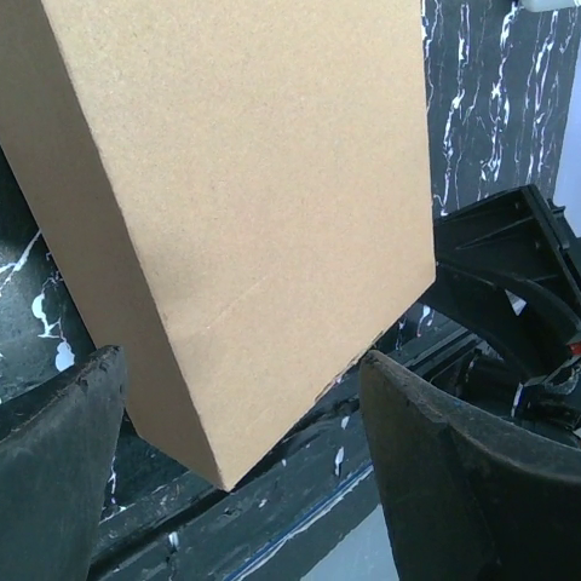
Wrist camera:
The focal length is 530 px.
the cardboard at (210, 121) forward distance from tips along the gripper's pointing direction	6.6 cm
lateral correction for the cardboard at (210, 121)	left: 1.0 cm
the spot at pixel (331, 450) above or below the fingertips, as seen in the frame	below
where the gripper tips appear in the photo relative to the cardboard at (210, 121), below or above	below
